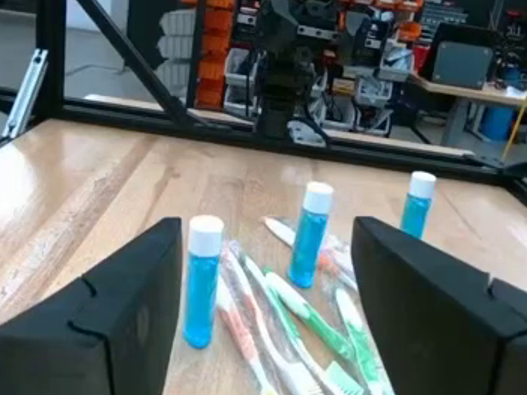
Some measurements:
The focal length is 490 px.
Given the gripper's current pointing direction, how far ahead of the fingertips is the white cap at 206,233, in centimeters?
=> 18.0
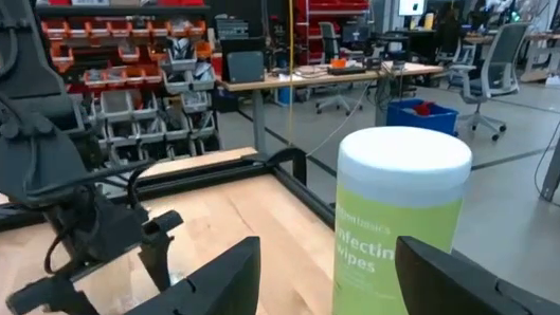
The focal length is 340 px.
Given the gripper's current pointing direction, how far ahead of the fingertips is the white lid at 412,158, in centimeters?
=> 15.2
